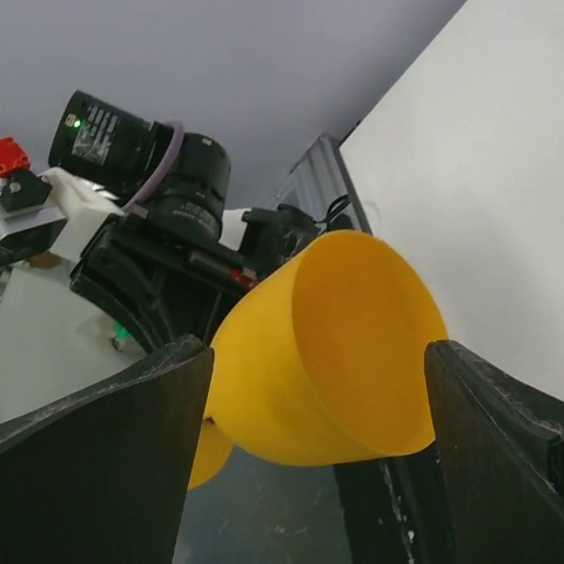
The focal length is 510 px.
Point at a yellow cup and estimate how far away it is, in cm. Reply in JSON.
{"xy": [290, 351], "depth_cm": 15.5}
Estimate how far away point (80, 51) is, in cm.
64.3
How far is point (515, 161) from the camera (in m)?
0.494
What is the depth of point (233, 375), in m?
0.181
